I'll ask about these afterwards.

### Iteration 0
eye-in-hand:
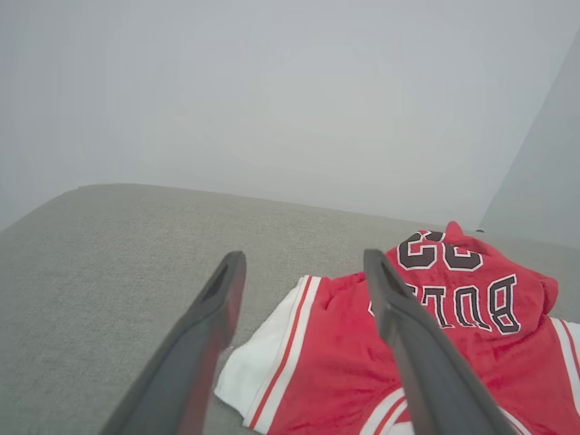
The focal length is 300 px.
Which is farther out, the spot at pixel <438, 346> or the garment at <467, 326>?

the garment at <467, 326>


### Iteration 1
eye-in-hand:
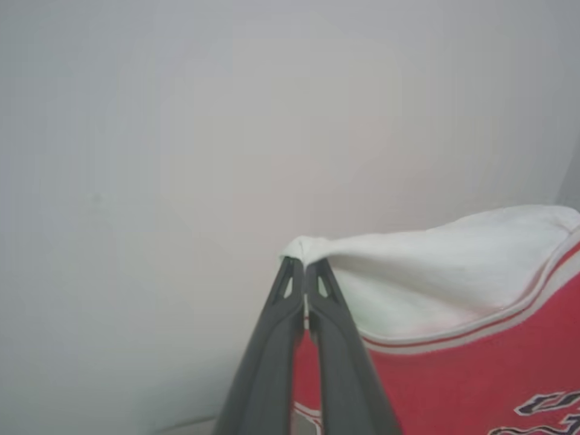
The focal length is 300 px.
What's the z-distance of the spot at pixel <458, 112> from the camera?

0.374 m

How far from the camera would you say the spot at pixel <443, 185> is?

0.424 m

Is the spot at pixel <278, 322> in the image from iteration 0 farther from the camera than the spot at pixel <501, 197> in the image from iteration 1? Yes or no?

no

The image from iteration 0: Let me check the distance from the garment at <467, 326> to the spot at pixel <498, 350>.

0.032 m

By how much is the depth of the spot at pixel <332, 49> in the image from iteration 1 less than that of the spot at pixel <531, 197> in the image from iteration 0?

0.400 m

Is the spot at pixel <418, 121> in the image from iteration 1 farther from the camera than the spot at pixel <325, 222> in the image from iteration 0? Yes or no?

no

